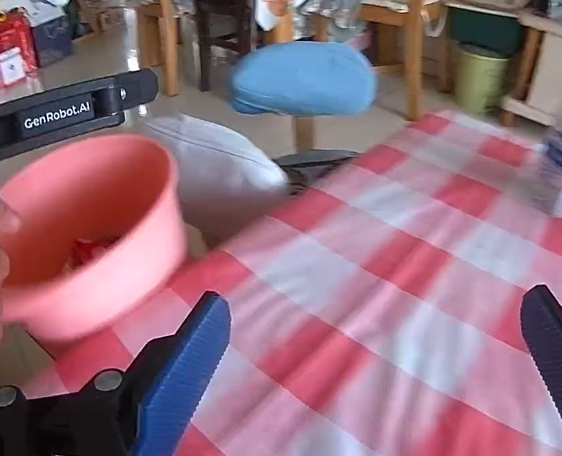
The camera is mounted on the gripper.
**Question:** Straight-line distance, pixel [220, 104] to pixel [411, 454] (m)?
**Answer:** Estimated: 1.597 m.

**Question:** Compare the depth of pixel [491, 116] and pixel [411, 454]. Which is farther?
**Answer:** The more distant is pixel [491, 116].

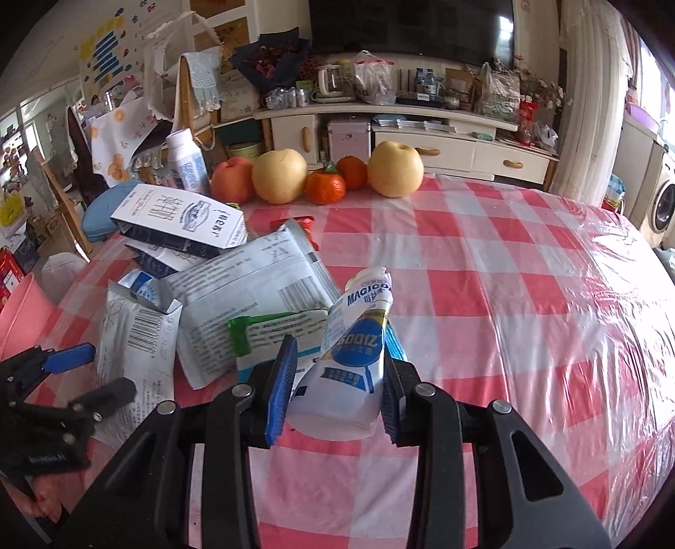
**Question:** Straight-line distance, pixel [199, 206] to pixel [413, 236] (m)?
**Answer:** Estimated: 0.230 m.

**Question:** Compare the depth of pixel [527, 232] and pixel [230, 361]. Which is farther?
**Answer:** The more distant is pixel [527, 232].

